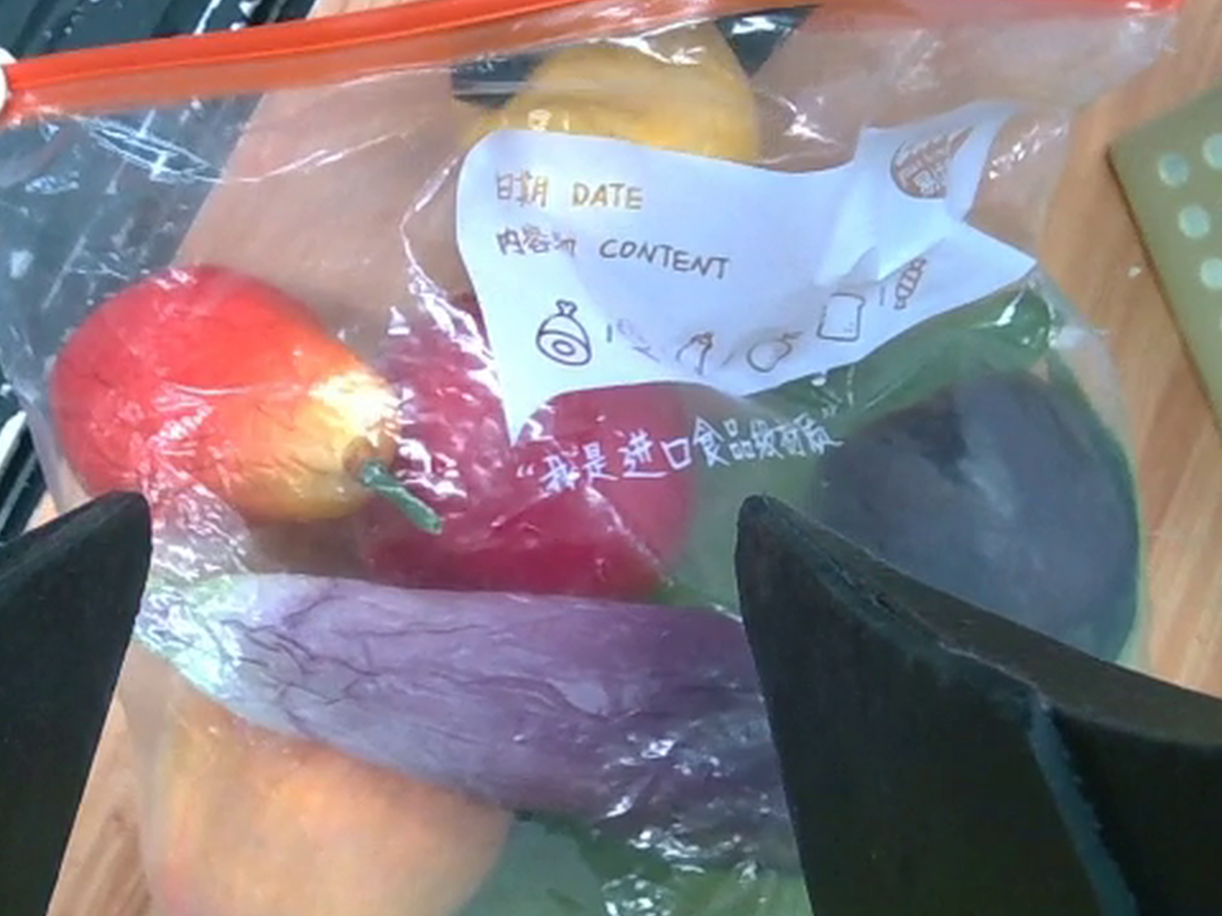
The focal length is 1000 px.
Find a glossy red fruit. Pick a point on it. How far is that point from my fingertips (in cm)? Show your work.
Where the fingertips would meet: at (436, 520), depth: about 14.9 cm
Glossy red fruit: at (580, 509), depth: about 16.3 cm
Forward = object depth - fingertip depth = 16.3 - 14.9 = 1.4 cm
Right of the fingertips: about 2.3 cm
Down from the fingertips: about 0.0 cm
Distance = sqrt(forward^2 + right^2 + down^2) = sqrt(1.4^2 + 2.3^2 + 0.0^2) = 2.7 cm
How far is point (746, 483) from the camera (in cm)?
17.6
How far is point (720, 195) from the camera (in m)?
0.17
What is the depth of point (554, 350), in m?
0.17
